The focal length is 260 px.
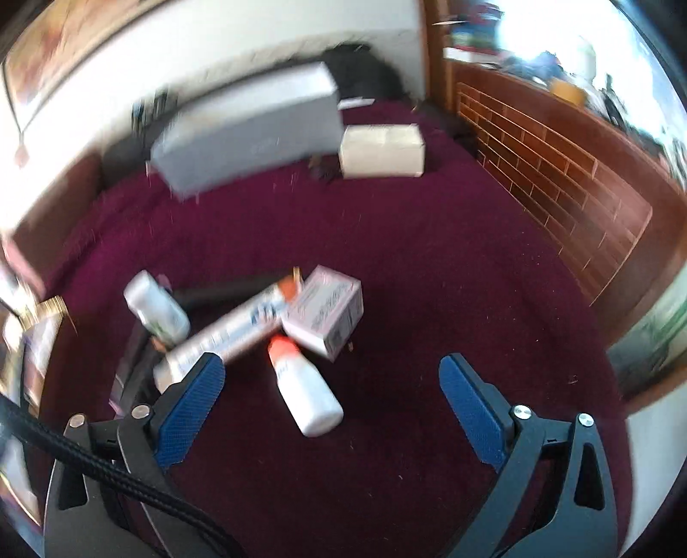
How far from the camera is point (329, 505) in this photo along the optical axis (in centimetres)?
11.5

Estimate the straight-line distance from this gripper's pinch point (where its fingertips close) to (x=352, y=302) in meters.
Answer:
0.046

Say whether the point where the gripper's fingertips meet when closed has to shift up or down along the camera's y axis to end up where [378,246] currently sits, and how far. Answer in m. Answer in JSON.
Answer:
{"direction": "up", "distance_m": 0.068}

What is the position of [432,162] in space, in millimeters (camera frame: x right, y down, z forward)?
(135, -156, 304)

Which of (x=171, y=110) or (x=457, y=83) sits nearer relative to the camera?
(x=457, y=83)

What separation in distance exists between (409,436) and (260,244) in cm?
21.9

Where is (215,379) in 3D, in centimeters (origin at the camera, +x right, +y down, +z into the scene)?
(-4.7, 4.1, 9.7)

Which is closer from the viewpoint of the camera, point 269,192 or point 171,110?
point 269,192

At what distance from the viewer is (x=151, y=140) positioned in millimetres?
1069

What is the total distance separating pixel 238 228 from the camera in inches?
11.32

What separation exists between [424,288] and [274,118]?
0.278m

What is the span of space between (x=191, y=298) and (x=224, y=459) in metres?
0.140

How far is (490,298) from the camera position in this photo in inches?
7.09

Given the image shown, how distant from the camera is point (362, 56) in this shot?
1.000 m

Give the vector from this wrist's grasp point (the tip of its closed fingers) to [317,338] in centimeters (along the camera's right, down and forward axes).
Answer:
(-0.9, -0.3, 2.3)

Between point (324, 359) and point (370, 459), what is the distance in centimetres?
7.5

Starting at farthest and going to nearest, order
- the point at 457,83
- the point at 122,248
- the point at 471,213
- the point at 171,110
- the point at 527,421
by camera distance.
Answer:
1. the point at 171,110
2. the point at 457,83
3. the point at 122,248
4. the point at 471,213
5. the point at 527,421

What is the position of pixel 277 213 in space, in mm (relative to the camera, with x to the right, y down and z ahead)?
(-60, -78, 291)

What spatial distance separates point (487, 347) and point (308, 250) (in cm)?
17.4

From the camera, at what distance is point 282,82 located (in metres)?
0.385

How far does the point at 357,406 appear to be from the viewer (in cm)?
15.3

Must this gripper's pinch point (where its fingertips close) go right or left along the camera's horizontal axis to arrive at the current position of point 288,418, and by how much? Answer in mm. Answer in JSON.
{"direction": "left", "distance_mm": 28}

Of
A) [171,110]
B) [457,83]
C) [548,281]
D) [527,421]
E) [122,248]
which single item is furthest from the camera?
[171,110]

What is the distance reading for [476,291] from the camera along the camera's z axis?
7.35 inches

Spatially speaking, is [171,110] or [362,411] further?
[171,110]

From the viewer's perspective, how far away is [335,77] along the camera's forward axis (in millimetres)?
1056

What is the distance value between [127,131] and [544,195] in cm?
205.4
